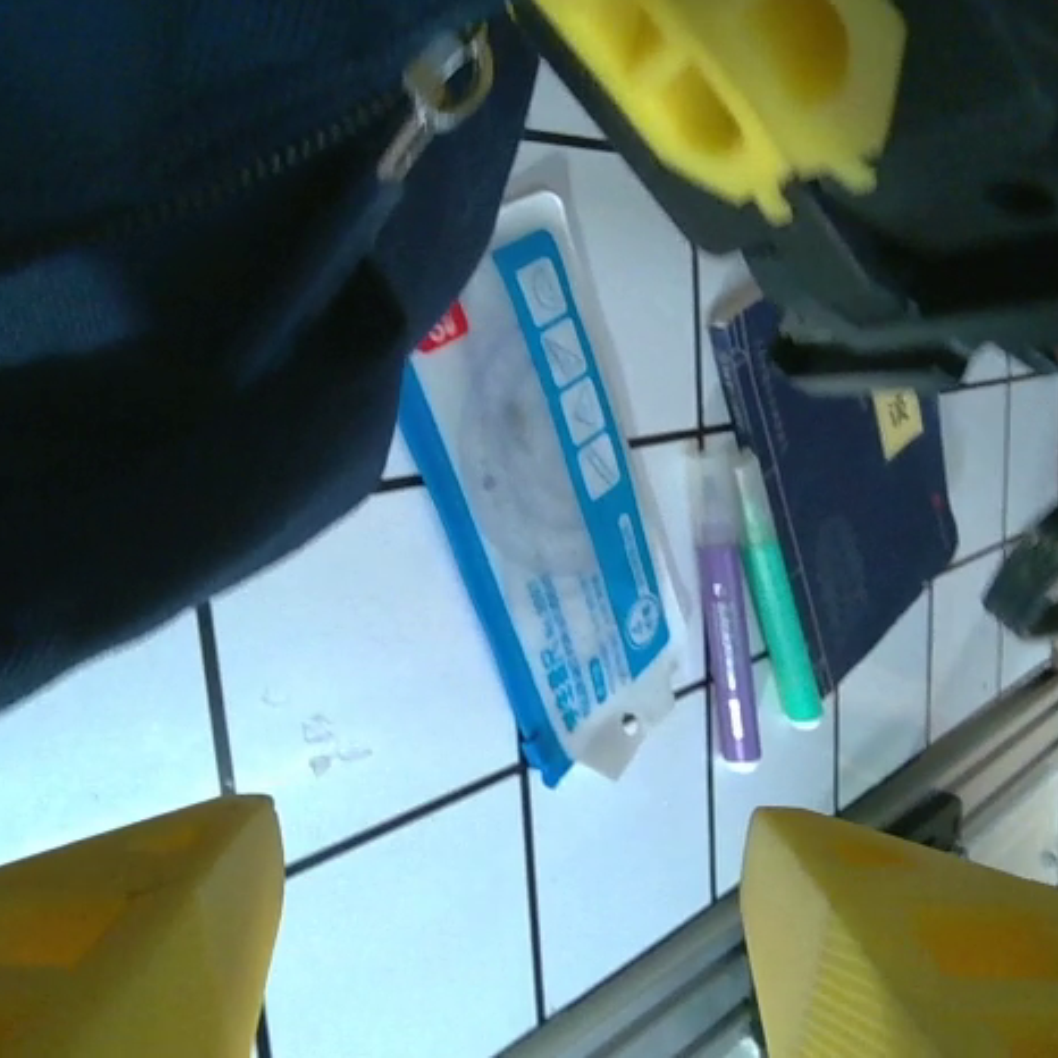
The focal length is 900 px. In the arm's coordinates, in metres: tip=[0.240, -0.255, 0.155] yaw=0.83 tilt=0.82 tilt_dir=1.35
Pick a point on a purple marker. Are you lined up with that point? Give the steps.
Purple marker: at (725, 627)
Going straight down, the gripper lands at: (70, 629)
Gap right in the image ≈ 0.238 m
Gap up in the image ≈ -0.033 m
Image right, in the arm's axes = (cos(yaw), sin(yaw)) = (cos(0.83), sin(0.83)) = (0.675, 0.738)
Image up, in the arm's axes = (-sin(yaw), cos(yaw)) = (-0.738, 0.675)
Move = gap right · image right + gap up · image up = 0.238 · (0.675, 0.738) + (-0.033) · (-0.738, 0.675) = (0.185, 0.153) m
New position = tip + move = (0.240, -0.255) + (0.185, 0.153) = (0.425, -0.102) m
Length of the move = √(0.185² + 0.153²) = 0.240 m
Lined up (within 0.02 m)? 0.240 ≥ 0.02, so no
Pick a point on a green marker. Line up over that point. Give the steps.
Green marker: at (777, 605)
Going straight down, the gripper lands at: (70, 629)
Gap right in the image ≈ 0.268 m
Gap up in the image ≈ -0.027 m, ignoring height (the point only appears above the landing spot because of the viewpoint)
Image right, in the arm's axes = (cos(yaw), sin(yaw)) = (cos(0.83), sin(0.83)) = (0.675, 0.738)
Image up, in the arm's axes = (-sin(yaw), cos(yaw)) = (-0.738, 0.675)
Move = gap right · image right + gap up · image up = 0.268 · (0.675, 0.738) + (-0.027) · (-0.738, 0.675) = (0.201, 0.180) m
New position = tip + move = (0.240, -0.255) + (0.201, 0.180) = (0.441, -0.075) m
Length of the move = √(0.201² + 0.180²) = 0.270 m
Lined up before the move (within 0.02 m)? 0.270 ≥ 0.02, so no
